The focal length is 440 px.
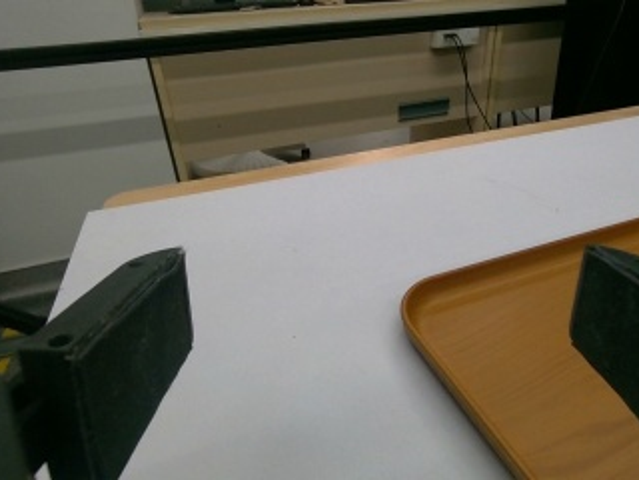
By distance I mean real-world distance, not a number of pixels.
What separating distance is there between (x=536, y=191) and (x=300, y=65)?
3.674 feet

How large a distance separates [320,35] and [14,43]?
31.46 inches

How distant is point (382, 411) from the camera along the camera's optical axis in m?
0.185

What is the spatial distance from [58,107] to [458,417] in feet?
4.415

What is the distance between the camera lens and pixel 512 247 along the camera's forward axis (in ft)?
0.956

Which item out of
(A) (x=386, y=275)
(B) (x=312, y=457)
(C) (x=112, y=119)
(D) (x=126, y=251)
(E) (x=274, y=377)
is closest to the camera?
(B) (x=312, y=457)

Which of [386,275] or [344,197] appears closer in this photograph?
[386,275]

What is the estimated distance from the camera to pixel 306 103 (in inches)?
55.36

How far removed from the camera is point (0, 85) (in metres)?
1.143

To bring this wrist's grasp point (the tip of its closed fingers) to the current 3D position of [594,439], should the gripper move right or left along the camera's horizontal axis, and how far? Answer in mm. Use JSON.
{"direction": "right", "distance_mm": 92}

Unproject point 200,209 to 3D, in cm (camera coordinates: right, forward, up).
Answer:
(-10.3, 38.1, 2.7)

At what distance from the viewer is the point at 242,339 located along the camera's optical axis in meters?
0.232

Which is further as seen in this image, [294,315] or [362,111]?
[362,111]

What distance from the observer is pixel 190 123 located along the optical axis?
4.403ft

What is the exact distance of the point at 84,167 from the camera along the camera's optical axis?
1283mm

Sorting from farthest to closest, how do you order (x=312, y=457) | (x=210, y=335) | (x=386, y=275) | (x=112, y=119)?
(x=112, y=119) → (x=386, y=275) → (x=210, y=335) → (x=312, y=457)

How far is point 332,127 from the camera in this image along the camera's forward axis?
1.474m

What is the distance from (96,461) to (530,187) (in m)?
0.386

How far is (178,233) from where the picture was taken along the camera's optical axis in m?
0.344

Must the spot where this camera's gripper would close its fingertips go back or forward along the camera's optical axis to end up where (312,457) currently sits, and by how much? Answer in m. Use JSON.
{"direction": "forward", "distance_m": 0.056}

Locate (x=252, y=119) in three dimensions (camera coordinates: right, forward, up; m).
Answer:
(-0.211, 1.387, 0.384)

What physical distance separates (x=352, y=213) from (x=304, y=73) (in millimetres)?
1120

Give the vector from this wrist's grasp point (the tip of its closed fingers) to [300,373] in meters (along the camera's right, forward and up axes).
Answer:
(-0.023, 0.095, -0.056)

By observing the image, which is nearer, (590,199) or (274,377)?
(274,377)

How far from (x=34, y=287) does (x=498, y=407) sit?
156.9cm

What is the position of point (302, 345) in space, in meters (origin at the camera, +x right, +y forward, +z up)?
(-0.009, 0.225, -0.054)

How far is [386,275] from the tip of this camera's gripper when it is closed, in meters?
0.165
